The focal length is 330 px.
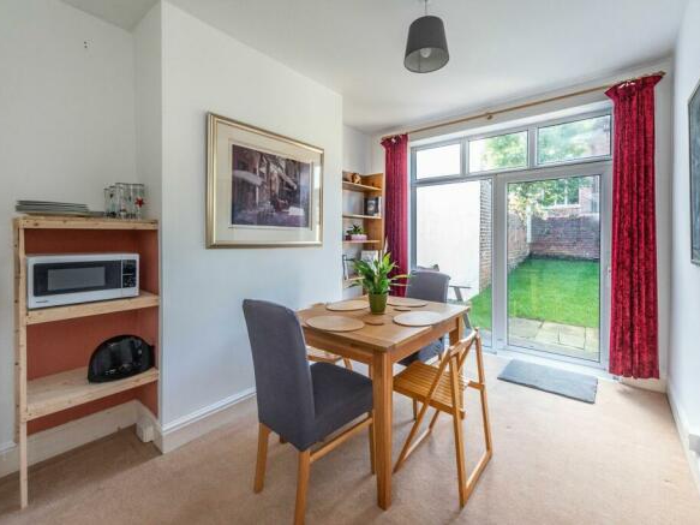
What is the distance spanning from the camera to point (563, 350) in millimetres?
3239

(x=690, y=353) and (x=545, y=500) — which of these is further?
(x=690, y=353)

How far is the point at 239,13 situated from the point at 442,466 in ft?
9.46

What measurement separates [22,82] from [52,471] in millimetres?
2080

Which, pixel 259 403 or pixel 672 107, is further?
pixel 672 107

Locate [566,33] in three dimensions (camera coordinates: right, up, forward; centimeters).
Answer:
(145, 153, 218)

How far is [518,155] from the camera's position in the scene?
337cm

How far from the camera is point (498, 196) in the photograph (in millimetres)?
3454

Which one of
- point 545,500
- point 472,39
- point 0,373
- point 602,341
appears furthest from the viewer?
point 602,341

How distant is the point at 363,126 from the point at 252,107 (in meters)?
1.91

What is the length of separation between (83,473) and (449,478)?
75.9 inches

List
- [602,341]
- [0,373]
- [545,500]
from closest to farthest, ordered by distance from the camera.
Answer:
[545,500] → [0,373] → [602,341]

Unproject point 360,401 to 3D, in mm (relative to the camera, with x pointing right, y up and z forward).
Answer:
(55, -665, 1600)

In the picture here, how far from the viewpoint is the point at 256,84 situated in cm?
245

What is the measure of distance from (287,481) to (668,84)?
378 cm

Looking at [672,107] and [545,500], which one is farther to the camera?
[672,107]

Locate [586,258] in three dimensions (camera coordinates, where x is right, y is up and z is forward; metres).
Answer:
(2.21, 0.03, 3.04)

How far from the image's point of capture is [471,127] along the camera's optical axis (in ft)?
11.3

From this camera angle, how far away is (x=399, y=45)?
235 centimetres

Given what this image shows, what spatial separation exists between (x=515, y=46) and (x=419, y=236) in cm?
223

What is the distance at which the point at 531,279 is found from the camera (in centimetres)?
336

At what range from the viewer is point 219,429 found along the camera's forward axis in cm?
225

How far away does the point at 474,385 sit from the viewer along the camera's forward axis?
1.72m
